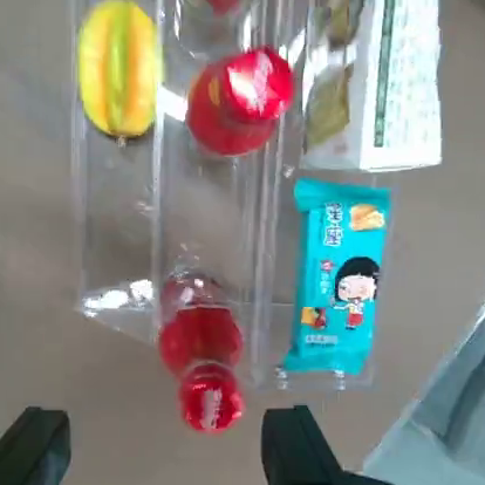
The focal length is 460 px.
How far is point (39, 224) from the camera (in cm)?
43.7
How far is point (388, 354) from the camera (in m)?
0.492
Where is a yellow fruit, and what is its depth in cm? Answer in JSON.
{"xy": [120, 67], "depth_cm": 34.6}
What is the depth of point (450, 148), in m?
0.446
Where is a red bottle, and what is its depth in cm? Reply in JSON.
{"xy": [239, 96], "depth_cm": 17.7}
